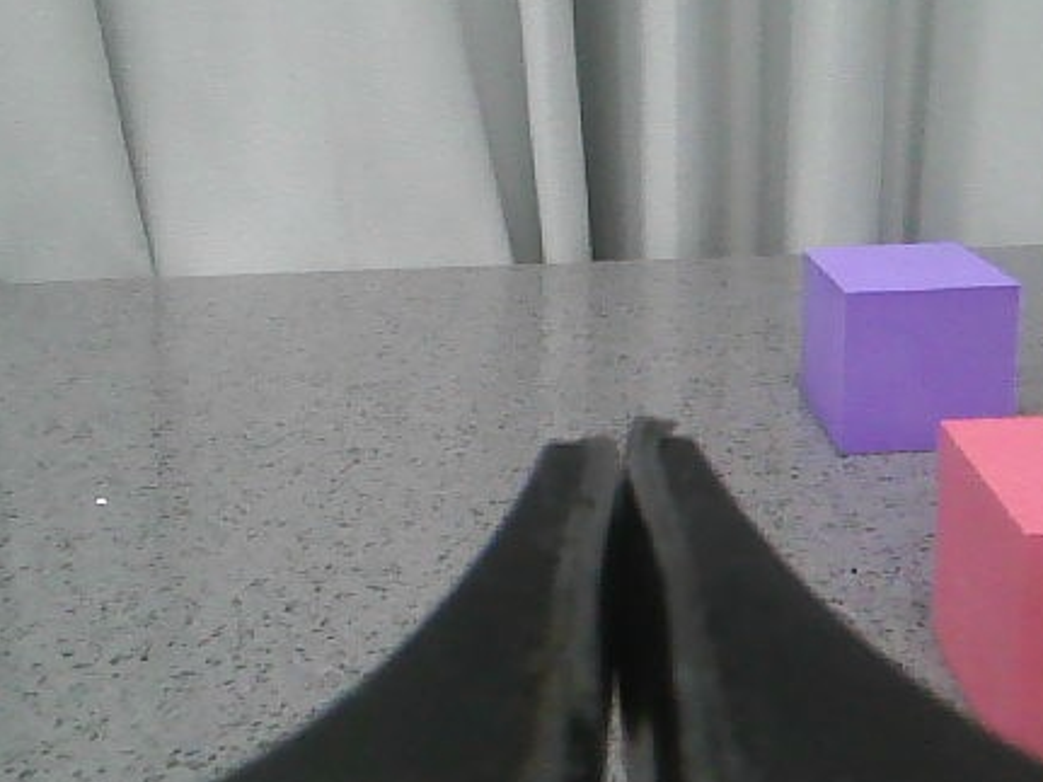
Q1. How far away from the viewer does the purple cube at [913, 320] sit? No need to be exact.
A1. 40 cm

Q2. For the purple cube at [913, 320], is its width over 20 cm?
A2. no

